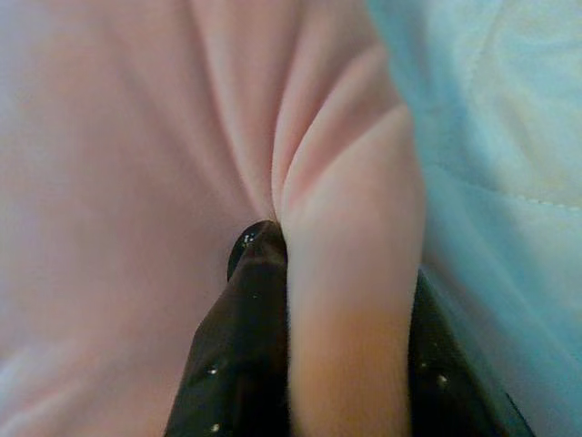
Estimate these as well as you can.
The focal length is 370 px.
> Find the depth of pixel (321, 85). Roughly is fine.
Pixel (321, 85) is at a depth of 0.08 metres.
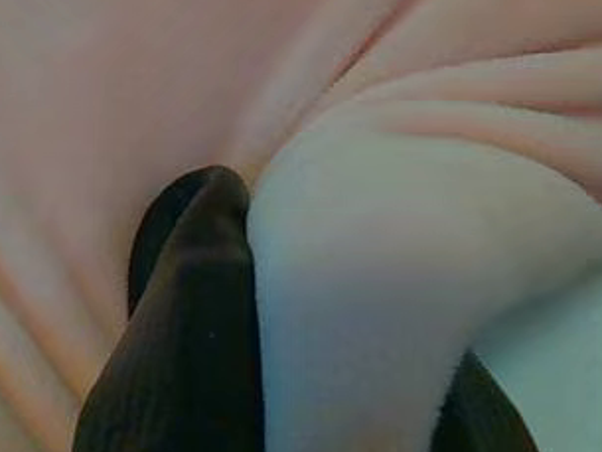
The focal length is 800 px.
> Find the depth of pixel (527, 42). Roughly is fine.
Pixel (527, 42) is at a depth of 0.09 metres.
